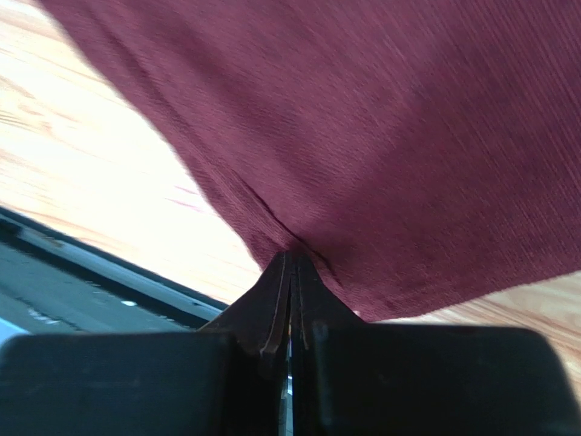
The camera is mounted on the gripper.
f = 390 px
Input: Which object has the greater depth, pixel x=531, y=300 or pixel x=20, y=201?
Output: Pixel x=20, y=201
Input: Seen from the camera, which is farther off, pixel x=580, y=82 or pixel x=29, y=247?
Output: Pixel x=29, y=247
Input: What's the camera depth reading for pixel x=250, y=327 in meters?
Output: 0.080 m
Input: Give the 3D distance separating pixel x=62, y=314 and pixel x=20, y=201. [meters]
Output: 0.106 m
Input: Estimate the camera's range to pixel x=420, y=309. [meters]
Output: 0.139 m
